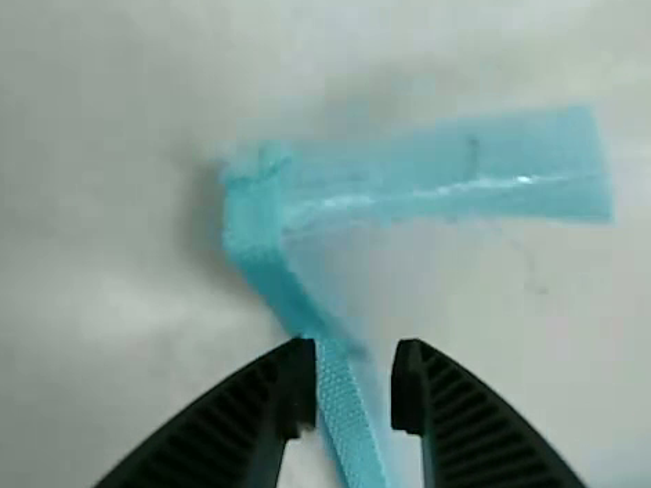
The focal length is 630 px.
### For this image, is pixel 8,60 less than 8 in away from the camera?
Yes

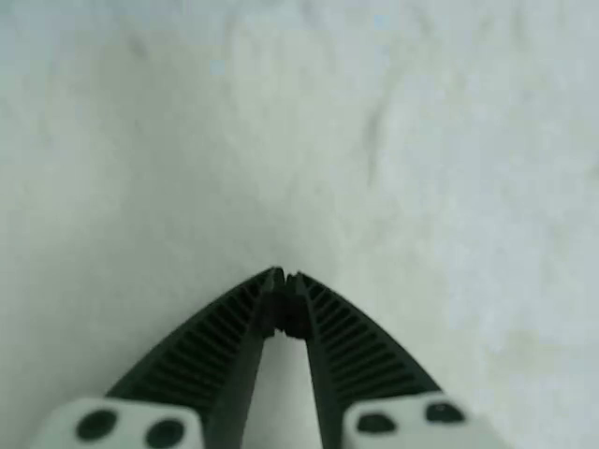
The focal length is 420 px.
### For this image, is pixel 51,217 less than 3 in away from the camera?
No

